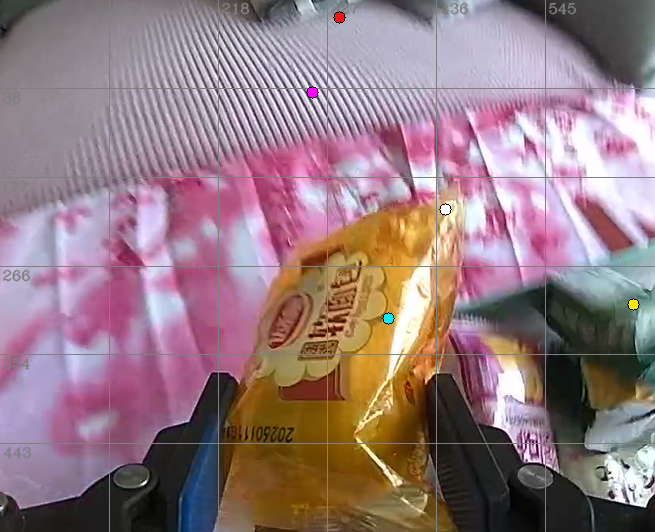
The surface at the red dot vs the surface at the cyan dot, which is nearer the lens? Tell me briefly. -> The surface at the cyan dot is closest.
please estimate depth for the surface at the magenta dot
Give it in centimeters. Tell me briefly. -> The surface at the magenta dot sits about 37.0 cm away.
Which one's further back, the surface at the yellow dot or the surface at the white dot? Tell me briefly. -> My answer is the surface at the yellow dot.
